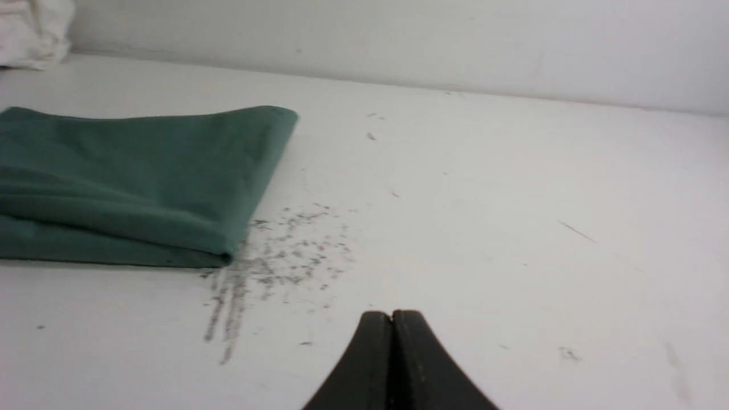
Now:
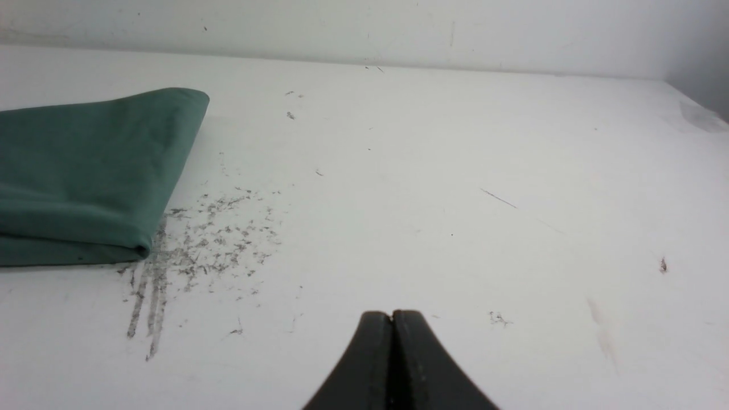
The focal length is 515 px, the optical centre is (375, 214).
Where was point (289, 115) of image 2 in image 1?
[369, 136]
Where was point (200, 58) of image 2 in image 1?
[290, 78]
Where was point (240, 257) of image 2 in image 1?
[315, 270]
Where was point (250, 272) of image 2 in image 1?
[323, 286]
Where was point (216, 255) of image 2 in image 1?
[293, 267]
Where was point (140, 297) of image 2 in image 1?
[220, 302]
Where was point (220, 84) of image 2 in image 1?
[308, 104]
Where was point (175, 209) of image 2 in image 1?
[258, 220]
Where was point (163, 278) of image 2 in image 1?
[242, 285]
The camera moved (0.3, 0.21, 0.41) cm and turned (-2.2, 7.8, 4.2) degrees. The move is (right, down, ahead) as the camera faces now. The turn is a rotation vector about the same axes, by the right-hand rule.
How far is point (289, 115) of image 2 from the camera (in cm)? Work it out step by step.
Same point in image 1: (369, 136)
Lens distortion: small
Corrected for the turn = (369, 136) rotated by (2.2, -7.8, -4.2) degrees = (292, 118)
Shift in x = 292 − 289 = 3 px, too small to triangulate
Depth ≈ 58.1 cm
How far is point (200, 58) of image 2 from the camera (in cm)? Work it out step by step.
Same point in image 1: (290, 78)
Lens distortion: small
Corrected for the turn = (290, 78) rotated by (2.2, -7.8, -4.2) degrees = (203, 61)
Shift in x = 203 − 200 = 3 px, too small to triangulate
Depth ≈ 71.8 cm
